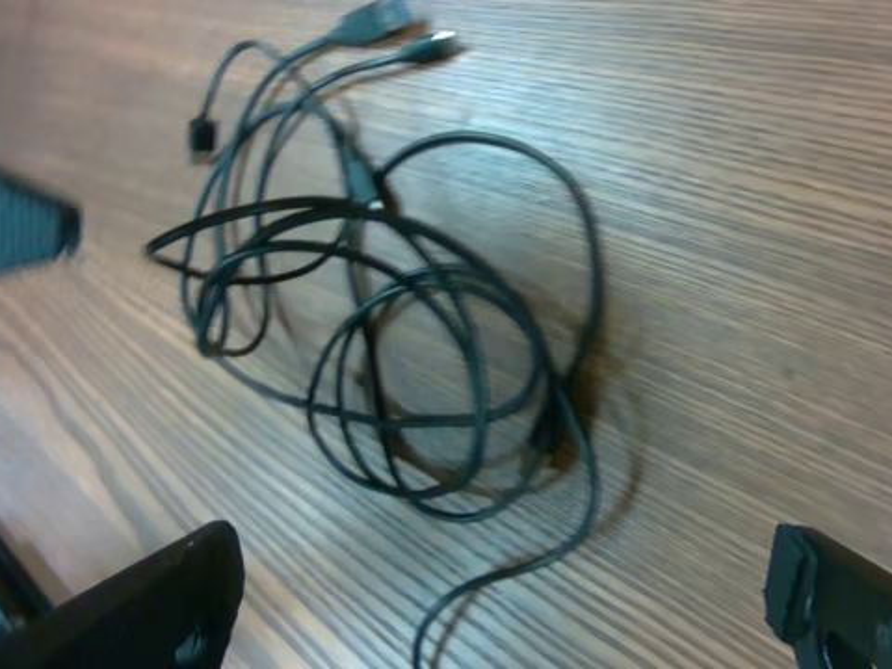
(1) my fingertips and the small plug located at x=435, y=47: how far apart in m?
Solution: 0.232 m.
(2) Would the gripper still be short of the black plug located at x=199, y=123 after advancing 0.2 m in the direction it points? (yes/no)
Solution: Yes.
(3) How far is the black plug located at x=199, y=123 laterally from where the fingertips are in m?
Solution: Left: 0.180 m.
